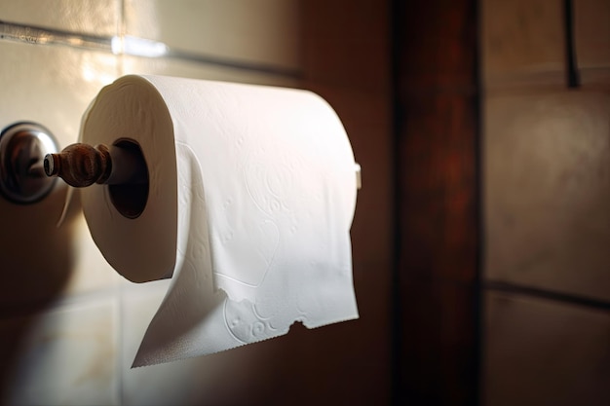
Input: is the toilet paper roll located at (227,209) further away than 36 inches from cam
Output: nope
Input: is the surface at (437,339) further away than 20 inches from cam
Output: yep
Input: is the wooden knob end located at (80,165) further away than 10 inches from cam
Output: yep
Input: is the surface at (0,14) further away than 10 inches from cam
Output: yep
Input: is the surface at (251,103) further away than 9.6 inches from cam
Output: yep
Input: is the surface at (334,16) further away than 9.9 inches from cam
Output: yep
